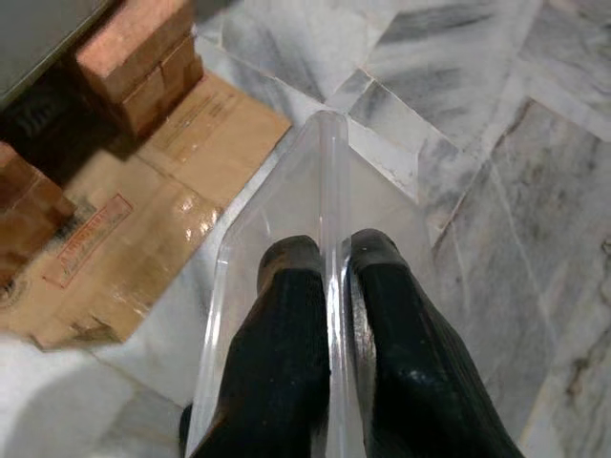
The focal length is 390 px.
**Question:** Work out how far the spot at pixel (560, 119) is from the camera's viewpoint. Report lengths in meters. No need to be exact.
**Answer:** 0.95

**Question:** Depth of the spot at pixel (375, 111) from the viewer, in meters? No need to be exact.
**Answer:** 0.86

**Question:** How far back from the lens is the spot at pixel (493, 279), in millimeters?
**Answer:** 812

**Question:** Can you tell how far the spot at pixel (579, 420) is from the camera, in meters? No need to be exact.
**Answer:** 0.78

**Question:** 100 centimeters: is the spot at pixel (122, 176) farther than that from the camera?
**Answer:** No

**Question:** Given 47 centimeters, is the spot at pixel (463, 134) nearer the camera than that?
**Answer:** No

